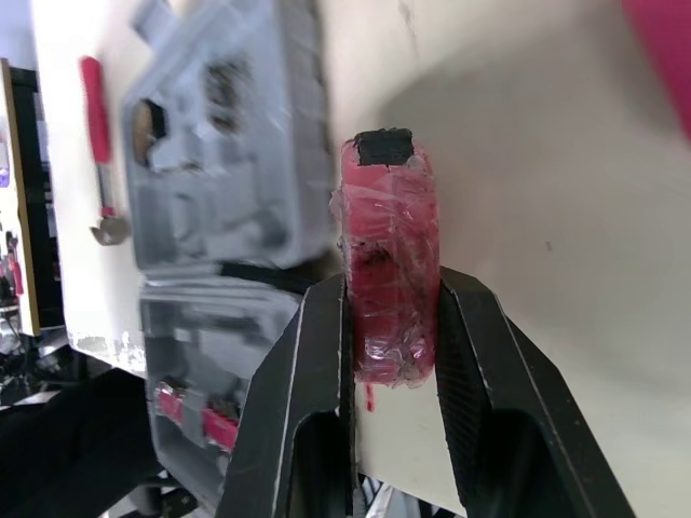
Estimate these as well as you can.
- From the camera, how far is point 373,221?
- It's 7.8 centimetres away.
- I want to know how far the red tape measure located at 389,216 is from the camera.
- Estimated at 7.7 centimetres.
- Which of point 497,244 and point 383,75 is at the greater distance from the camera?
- It would be point 383,75.
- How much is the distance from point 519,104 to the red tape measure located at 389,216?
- About 5.6 centimetres apart.
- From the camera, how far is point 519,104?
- Around 10.6 centimetres.
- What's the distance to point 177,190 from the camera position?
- Somewhere near 24.1 centimetres.
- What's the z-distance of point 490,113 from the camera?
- I'd say 11.1 centimetres.
